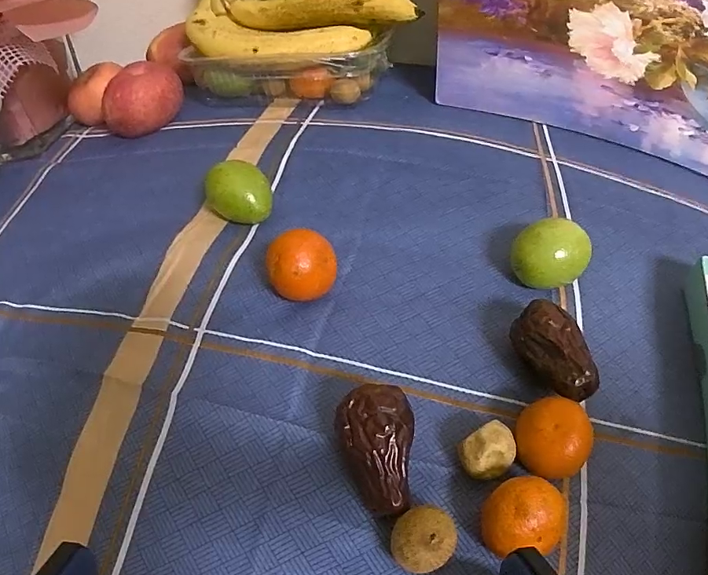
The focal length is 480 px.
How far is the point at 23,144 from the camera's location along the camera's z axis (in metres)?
0.414

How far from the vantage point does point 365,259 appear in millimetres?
281

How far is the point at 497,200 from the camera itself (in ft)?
1.050

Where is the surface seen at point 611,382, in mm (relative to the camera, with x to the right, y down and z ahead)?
(139, 42, 228)

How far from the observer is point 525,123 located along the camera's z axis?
40.4cm

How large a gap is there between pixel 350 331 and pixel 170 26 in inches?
17.84

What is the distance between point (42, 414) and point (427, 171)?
29.5 cm

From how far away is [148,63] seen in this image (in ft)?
1.306

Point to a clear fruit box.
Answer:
(284, 80)

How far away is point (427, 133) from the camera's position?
37.9 centimetres

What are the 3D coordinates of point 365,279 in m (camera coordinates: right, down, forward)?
(0.007, -0.005, 0.271)

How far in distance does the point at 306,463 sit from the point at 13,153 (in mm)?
466

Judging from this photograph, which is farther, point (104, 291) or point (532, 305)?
point (104, 291)

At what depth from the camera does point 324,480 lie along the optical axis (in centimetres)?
19.3

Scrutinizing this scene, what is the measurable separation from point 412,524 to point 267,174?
261 millimetres

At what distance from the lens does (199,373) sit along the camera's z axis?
23.0 cm

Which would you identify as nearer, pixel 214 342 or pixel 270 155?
pixel 214 342

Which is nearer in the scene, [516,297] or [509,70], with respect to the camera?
[516,297]
